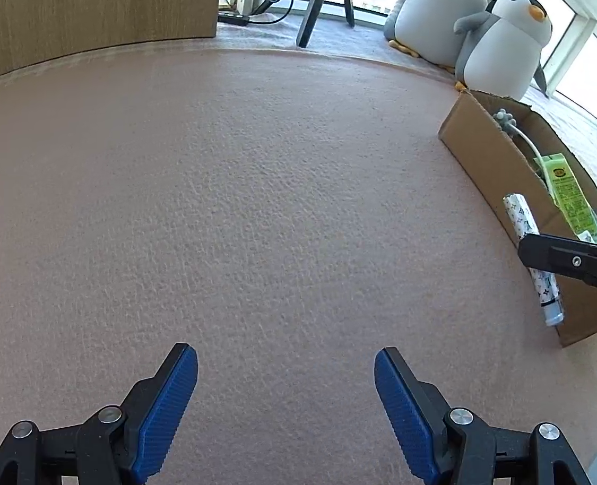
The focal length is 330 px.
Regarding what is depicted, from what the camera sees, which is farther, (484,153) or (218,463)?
(484,153)

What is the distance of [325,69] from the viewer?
0.348m

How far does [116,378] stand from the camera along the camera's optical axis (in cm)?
13.4

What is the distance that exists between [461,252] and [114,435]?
247mm

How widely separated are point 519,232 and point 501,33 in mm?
379

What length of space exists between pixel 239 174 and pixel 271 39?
0.273 m

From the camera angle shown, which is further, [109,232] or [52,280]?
[109,232]

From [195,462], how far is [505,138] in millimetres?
323

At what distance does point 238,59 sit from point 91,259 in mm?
276

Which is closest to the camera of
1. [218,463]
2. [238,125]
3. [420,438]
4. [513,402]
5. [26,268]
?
[420,438]

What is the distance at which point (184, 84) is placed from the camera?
0.278 metres

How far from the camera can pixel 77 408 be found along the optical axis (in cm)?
11.9

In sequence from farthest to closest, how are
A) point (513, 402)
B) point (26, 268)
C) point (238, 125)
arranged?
1. point (238, 125)
2. point (513, 402)
3. point (26, 268)

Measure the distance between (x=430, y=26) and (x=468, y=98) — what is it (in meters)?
0.267

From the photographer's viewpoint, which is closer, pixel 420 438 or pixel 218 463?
pixel 420 438

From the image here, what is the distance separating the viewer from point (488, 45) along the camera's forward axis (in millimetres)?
354

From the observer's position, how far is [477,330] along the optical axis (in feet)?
0.643

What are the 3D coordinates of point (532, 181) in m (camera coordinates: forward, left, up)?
(0.221, -0.197, 0.054)

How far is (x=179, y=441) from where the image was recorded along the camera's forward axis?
126 mm

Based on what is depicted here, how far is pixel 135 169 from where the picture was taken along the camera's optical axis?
8.18 inches

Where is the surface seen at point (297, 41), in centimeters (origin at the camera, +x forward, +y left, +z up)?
(37.8, -0.1, 27.0)

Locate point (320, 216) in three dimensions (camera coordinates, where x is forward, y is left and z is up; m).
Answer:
(0.218, -0.015, 0.017)

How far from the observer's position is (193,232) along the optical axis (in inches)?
7.49
